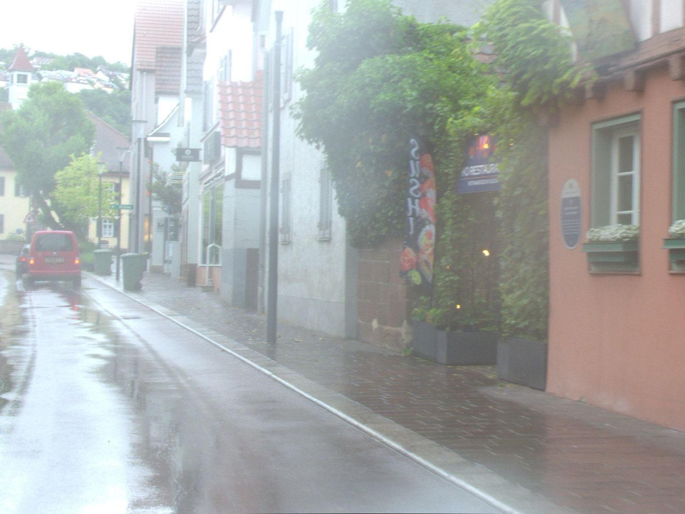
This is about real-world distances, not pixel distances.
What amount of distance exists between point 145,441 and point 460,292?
7.22m

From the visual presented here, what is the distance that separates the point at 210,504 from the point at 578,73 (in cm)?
623

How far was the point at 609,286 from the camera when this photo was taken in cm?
1271

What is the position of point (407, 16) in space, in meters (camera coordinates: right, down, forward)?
(0.84, -3.09, 18.93)

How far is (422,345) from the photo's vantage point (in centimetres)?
1833

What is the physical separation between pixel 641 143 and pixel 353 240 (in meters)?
8.95

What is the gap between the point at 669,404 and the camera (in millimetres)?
11382

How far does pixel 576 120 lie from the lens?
531 inches

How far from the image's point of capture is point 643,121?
39.4 ft

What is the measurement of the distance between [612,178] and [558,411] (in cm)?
207

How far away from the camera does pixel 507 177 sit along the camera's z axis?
15.6 m

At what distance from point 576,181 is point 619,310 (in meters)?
1.55

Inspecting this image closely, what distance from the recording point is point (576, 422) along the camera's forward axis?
1190 cm

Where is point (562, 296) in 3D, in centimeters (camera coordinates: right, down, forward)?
(207, 36, 1378)

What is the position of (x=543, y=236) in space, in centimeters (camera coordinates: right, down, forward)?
(195, -20, 1419)

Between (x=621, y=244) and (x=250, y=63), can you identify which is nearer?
(x=621, y=244)

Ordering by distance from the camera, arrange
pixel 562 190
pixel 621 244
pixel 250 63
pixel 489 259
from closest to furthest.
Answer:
pixel 621 244
pixel 562 190
pixel 489 259
pixel 250 63

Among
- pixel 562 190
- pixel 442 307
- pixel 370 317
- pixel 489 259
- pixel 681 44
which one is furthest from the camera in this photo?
pixel 370 317

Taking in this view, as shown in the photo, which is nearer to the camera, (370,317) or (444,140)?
(444,140)

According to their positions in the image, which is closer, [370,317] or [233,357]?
[233,357]

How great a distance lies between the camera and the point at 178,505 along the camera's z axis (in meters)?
8.22

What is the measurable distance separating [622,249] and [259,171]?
70.5ft

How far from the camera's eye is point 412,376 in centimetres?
1577
